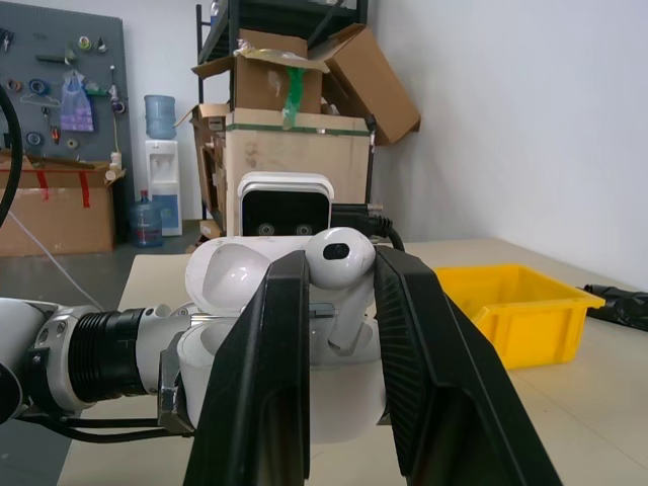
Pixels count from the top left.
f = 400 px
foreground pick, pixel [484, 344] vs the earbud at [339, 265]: Pixel [484, 344].
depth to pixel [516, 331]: 421 mm.
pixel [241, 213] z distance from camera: 195 mm.
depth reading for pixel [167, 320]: 238 mm.
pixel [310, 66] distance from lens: 1057 mm.
